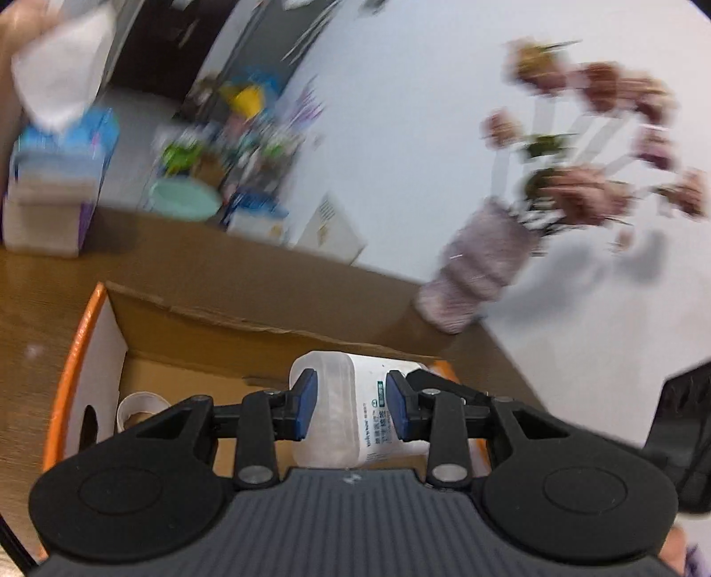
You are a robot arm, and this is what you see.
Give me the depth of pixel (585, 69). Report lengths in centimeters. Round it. 24 cm
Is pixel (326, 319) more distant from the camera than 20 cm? yes
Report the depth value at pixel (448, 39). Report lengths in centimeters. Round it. 97 cm
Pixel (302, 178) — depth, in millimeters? 1665 mm
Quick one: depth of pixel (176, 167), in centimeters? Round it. 189 cm
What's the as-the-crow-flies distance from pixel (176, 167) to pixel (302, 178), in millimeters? 991 mm
